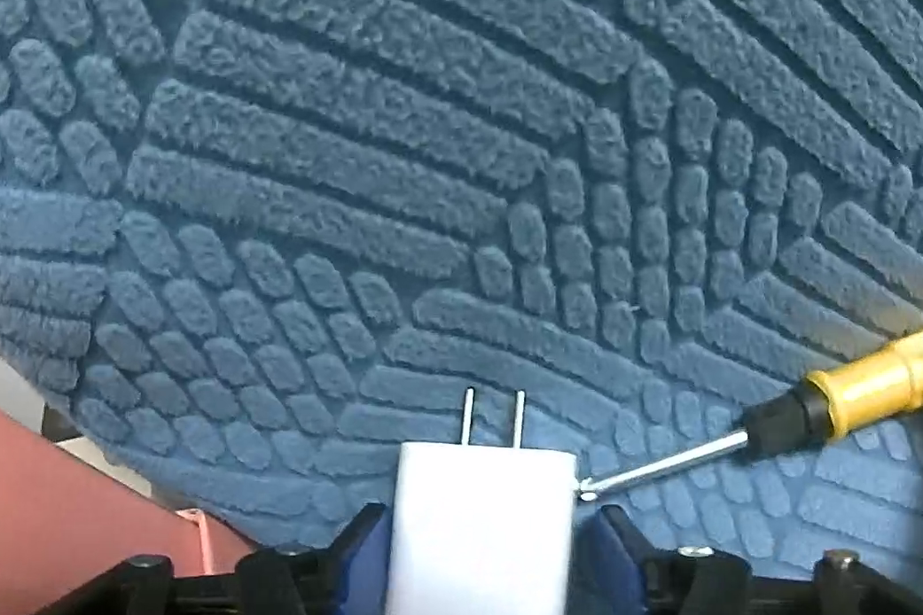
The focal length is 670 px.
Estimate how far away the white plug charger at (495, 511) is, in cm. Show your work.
Real span ~ 4.1 cm
Opposite edges: (393, 503), (572, 518)
Span in pixels = sqrt((572 - 393)**2 + (518 - 503)**2) = 180 px
Depth = focal length * real span / span in pixels = 670 * 4.1 / 180 = 15.3 cm
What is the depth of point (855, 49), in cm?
9.4
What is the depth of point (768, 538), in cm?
16.1
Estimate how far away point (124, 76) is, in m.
0.078
